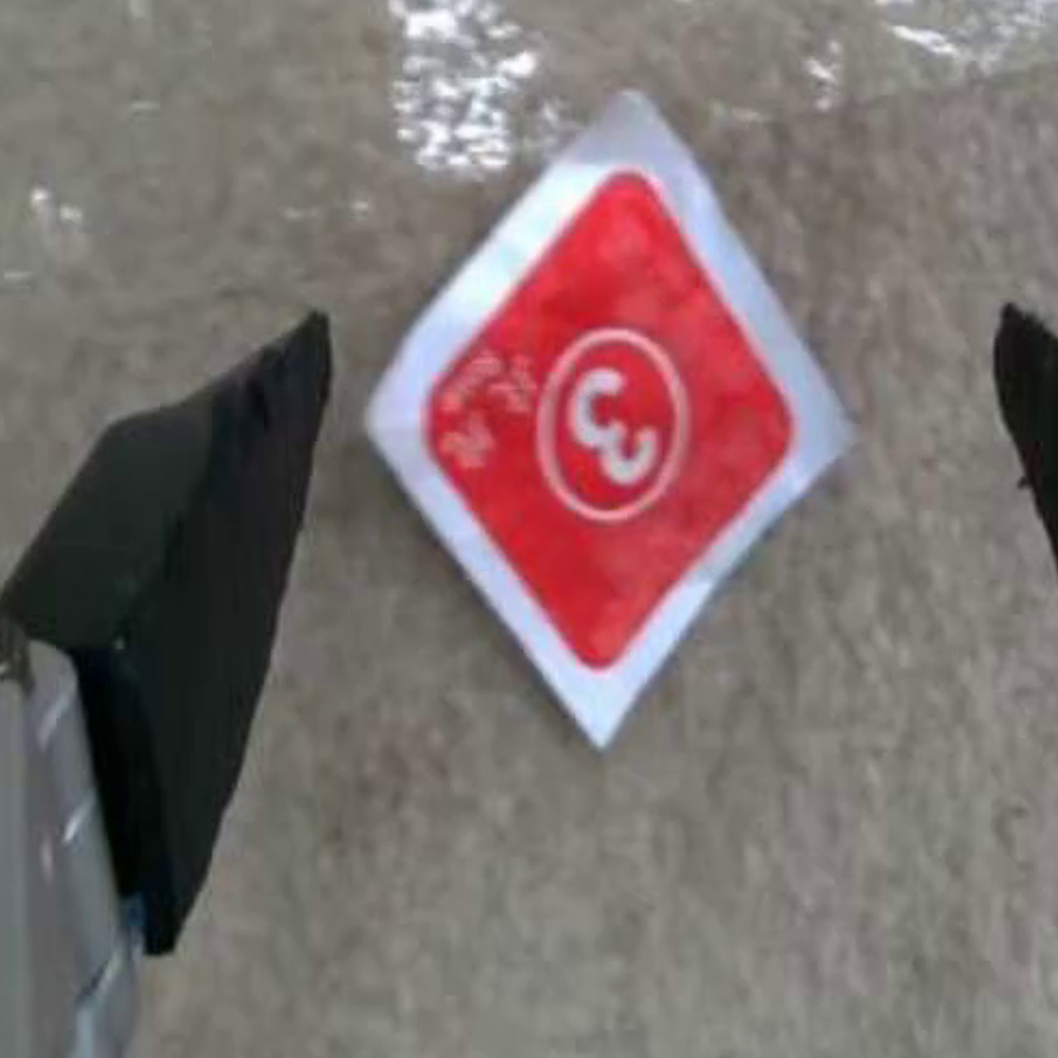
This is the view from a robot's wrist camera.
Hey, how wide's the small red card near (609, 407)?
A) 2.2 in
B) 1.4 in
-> A) 2.2 in
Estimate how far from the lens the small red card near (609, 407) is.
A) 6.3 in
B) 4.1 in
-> A) 6.3 in
